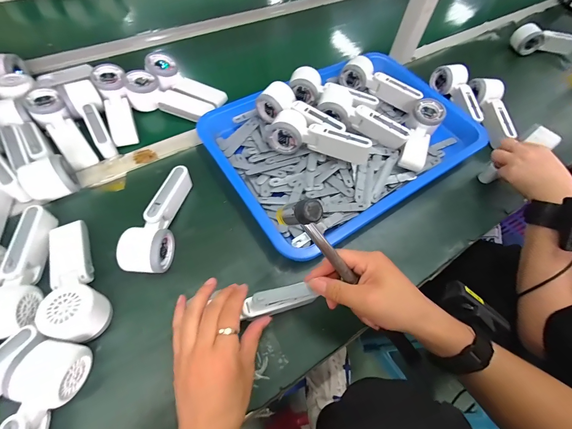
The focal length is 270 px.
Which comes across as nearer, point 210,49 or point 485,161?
point 485,161

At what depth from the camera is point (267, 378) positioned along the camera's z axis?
0.332 meters

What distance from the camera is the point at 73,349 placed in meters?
0.302

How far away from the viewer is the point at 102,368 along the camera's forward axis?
33.4 cm

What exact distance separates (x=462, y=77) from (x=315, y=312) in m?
0.600

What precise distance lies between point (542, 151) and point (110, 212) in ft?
2.176

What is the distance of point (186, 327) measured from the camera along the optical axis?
0.930 feet

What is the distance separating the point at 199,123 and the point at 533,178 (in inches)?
20.81

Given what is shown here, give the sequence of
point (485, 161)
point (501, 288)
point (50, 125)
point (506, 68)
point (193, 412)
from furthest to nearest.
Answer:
point (506, 68)
point (501, 288)
point (485, 161)
point (50, 125)
point (193, 412)

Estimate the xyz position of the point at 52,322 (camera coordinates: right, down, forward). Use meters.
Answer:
(-0.252, 0.117, 0.296)

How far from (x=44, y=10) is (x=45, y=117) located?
1.961 ft

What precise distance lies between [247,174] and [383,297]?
0.952 ft

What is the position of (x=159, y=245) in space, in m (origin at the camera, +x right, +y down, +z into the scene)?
(-0.164, 0.040, 0.354)

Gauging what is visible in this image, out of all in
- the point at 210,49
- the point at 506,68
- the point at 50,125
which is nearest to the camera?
the point at 50,125

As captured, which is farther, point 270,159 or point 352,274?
point 270,159

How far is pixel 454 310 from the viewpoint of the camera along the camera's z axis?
32.3cm

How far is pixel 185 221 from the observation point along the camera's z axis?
1.396ft

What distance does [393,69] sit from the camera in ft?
2.042

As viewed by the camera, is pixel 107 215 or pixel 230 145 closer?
pixel 107 215

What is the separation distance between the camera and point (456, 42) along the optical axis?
2.632 ft

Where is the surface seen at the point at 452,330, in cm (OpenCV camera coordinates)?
(16.8, 11.7, 27.6)

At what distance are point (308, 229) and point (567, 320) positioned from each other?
38.6 centimetres

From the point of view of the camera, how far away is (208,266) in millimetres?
397
